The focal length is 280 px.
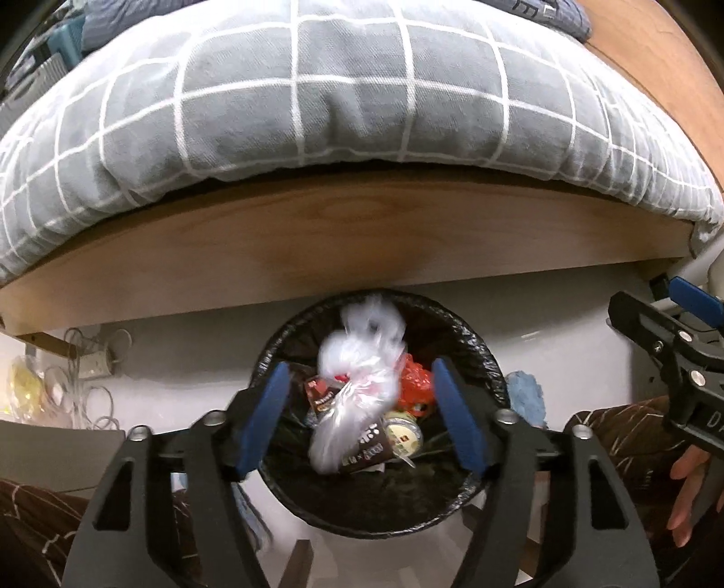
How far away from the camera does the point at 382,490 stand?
305 millimetres

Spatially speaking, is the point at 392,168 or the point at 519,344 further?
the point at 519,344

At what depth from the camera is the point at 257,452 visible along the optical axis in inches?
3.00

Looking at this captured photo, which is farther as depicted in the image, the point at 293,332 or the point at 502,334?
the point at 502,334

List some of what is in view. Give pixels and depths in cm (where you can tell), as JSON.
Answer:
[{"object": "power strip", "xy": [93, 367]}, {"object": "black-lined round trash bin", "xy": [489, 362], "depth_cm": 27.9}, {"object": "grey checked duvet", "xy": [344, 99], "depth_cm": 9.0}]

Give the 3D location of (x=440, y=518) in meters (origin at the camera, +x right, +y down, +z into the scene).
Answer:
(0.085, 0.233, 0.216)

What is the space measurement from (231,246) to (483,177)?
0.185 m

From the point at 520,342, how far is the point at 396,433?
0.362 metres

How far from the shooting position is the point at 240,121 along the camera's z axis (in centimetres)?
8.6

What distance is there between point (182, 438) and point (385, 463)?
16.42 inches

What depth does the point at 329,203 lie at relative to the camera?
167 mm

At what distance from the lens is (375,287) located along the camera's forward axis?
0.304 meters

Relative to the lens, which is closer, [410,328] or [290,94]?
[290,94]

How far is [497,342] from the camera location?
54.6cm

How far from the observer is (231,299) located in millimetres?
276

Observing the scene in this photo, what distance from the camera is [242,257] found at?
0.672ft

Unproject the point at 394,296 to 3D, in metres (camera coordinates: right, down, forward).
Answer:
(0.039, -0.001, 0.304)

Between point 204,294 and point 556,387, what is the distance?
71.2 centimetres
